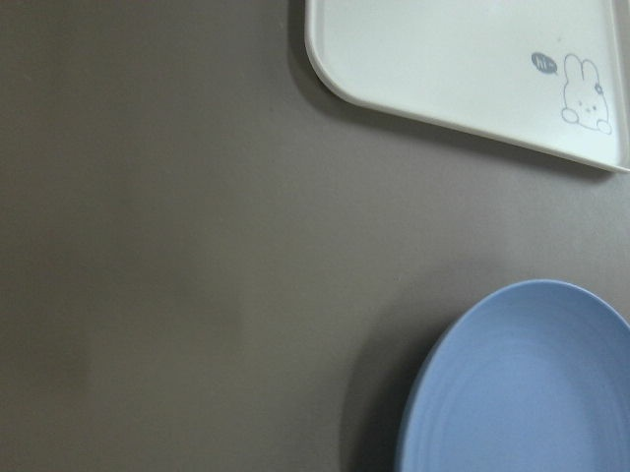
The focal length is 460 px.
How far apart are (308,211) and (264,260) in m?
0.038

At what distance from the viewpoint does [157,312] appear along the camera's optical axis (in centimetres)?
21.7

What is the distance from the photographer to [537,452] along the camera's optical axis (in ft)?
0.952

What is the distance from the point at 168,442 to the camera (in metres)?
0.209

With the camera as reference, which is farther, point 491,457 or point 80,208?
point 491,457

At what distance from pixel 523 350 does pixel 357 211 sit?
143 mm

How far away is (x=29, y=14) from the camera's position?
0.707 ft

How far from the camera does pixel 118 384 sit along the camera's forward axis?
205 millimetres

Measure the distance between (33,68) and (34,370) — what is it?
0.452 feet

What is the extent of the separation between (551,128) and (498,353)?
0.181m

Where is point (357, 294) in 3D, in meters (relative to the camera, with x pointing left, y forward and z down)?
(-0.024, 0.261, 0.032)

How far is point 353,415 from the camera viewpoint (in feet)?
0.812

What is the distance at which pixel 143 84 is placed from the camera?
23.2cm

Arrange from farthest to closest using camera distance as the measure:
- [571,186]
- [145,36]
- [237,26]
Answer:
[571,186] > [237,26] > [145,36]

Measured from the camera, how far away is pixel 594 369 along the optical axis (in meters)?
0.314

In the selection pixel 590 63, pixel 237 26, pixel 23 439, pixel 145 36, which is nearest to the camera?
pixel 23 439

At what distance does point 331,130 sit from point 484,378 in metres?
0.177

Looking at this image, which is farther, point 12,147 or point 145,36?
point 145,36

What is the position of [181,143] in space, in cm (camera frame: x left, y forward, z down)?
(6.9, 23.5, -4.9)

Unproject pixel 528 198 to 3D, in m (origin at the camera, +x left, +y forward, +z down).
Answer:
(-0.153, 0.330, -0.029)

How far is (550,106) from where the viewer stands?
1.158 feet

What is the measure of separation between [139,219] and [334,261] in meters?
0.105

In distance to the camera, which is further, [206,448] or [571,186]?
[571,186]
